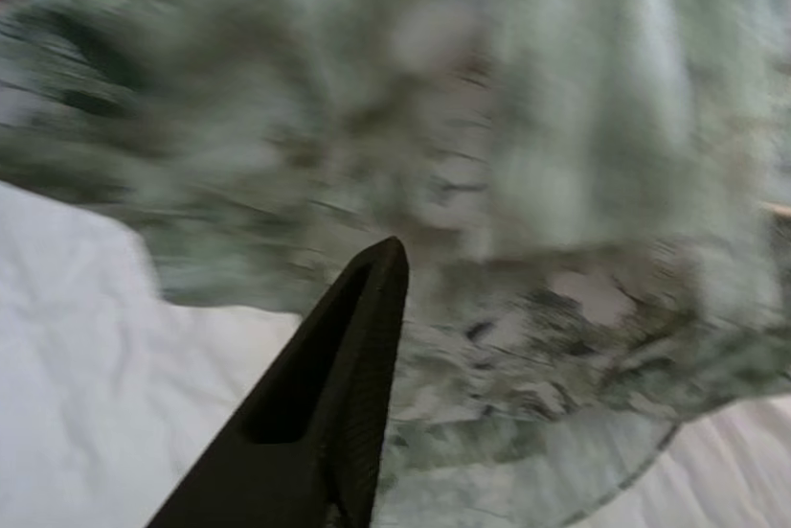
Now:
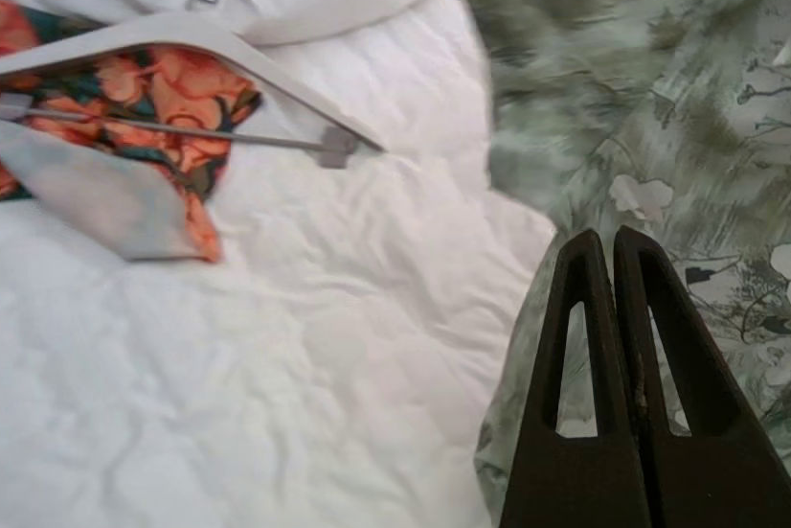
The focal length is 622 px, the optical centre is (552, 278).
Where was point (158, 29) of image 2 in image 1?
out of view
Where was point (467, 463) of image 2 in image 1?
hidden
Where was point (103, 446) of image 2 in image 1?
out of view
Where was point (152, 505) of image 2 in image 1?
out of view
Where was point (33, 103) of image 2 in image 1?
out of view
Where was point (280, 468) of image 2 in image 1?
[120, 363]
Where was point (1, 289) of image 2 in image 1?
out of view
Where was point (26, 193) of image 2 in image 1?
out of view
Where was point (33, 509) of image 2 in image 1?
out of view
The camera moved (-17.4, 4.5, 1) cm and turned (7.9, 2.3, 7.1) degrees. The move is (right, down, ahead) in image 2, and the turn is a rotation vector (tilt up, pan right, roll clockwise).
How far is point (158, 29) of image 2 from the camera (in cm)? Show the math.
Same point in image 1: out of view, so can't triangulate
Depth by eye ≈ 66.7 cm
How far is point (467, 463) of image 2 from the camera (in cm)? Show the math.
Same point in image 1: hidden, so can't triangulate
Depth by eye ≈ 57.2 cm
